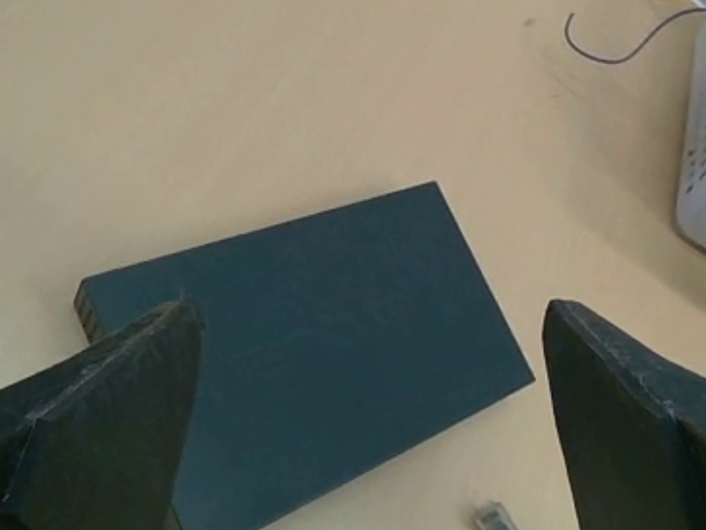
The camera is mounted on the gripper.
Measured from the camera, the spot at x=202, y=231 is 31 cm away.
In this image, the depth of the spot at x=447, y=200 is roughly 37 cm.
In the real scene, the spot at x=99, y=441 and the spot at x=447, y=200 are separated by 28 cm, point to point.
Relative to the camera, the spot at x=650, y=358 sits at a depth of 11 cm.
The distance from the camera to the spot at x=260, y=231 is 29 cm.
